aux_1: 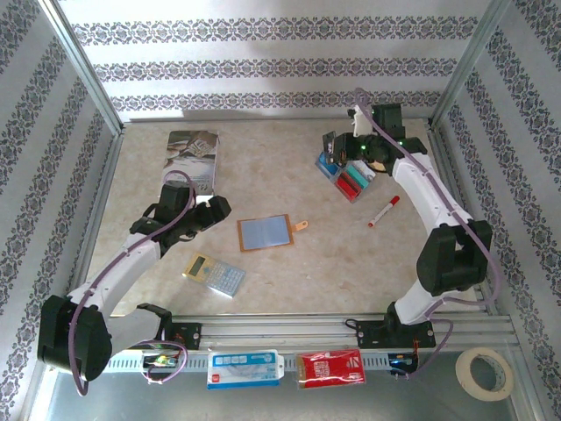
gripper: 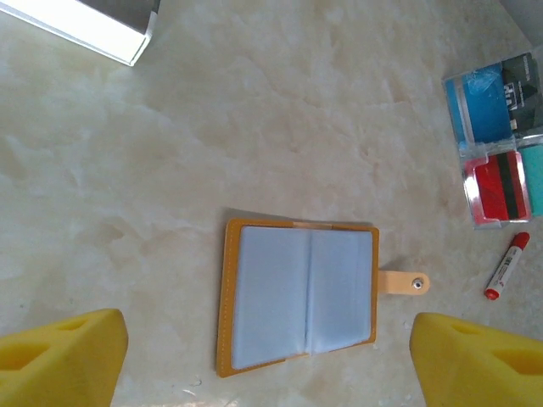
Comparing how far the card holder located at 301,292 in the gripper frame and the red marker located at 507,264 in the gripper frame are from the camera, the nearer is the card holder.
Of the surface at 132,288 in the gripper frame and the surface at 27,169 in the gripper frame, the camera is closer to the surface at 27,169 in the gripper frame.
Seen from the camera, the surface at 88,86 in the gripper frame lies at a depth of 18.2 centimeters.
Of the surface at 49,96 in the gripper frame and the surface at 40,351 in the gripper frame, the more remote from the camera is the surface at 49,96 in the gripper frame.
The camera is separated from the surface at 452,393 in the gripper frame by 7.4 centimeters.
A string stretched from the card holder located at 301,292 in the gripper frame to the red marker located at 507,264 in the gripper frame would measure 37.9 centimeters.
